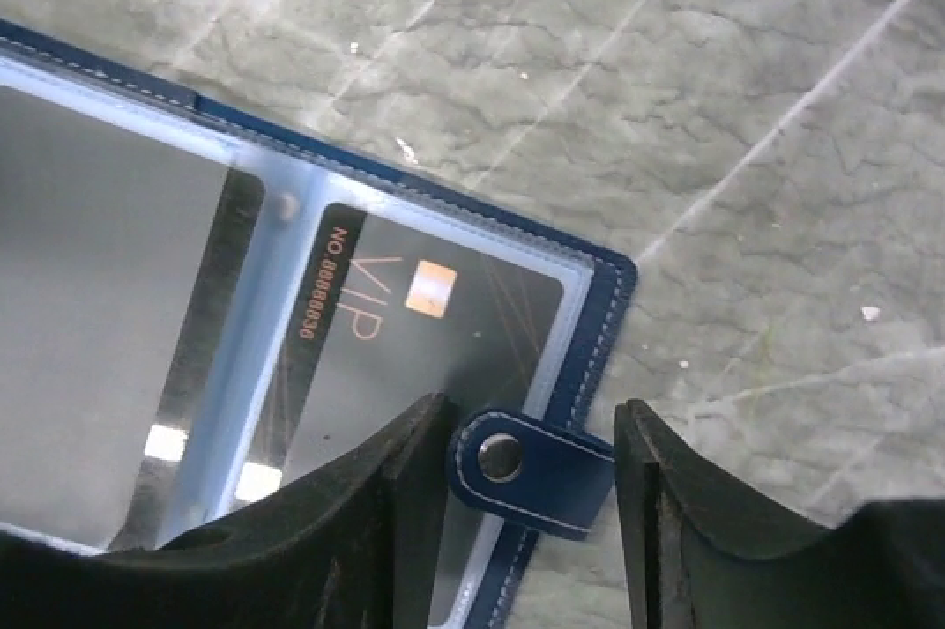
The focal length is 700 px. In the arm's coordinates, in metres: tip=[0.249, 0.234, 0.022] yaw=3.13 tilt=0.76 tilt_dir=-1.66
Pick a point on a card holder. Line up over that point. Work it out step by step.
Card holder: at (219, 390)
Where the gripper would land: (542, 394)
Offset right in the picture ≈ -0.071 m
Offset up in the picture ≈ 0.004 m
Picture right, in the arm's axes = (cos(yaw), sin(yaw)) = (cos(3.13), sin(3.13)) = (-1.000, 0.012)
Picture up, in the arm's axes = (-sin(yaw), cos(yaw)) = (-0.012, -1.000)
Move = offset right * picture right + offset up * picture up = -0.071 * (-1.000, 0.012) + 0.004 * (-0.012, -1.000) = (0.071, -0.005) m
New position = tip + move = (0.249, 0.234) + (0.071, -0.005) = (0.320, 0.229) m
Length of the move = sqrt(0.071^2 + (-0.005)^2) = 0.071 m
Lined up already (within 0.02 m)? 0.071 >= 0.02, so no
